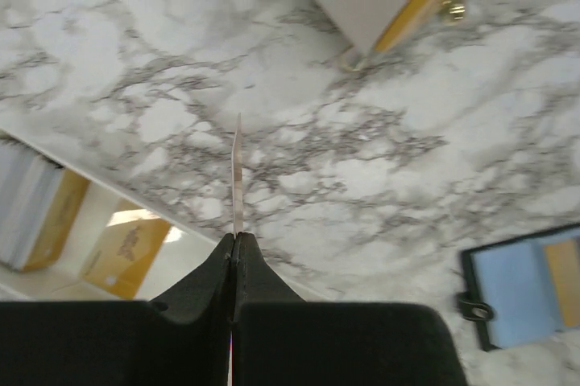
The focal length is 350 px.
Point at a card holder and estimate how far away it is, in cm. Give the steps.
Position in the image: (524, 301)
Endpoints: (518, 237), (541, 338)
Size in pixels = sqrt((541 - 518)^2 + (338 - 237)^2) = 104 px
Physical size: about 10.2 cm
Depth = focal length * physical size / size in pixels = 350 * 10.2 / 104 = 34.3 cm
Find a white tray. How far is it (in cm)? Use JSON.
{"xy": [52, 283], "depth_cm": 29.0}
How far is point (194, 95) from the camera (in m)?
0.347
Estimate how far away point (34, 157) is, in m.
0.273
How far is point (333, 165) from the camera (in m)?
0.354
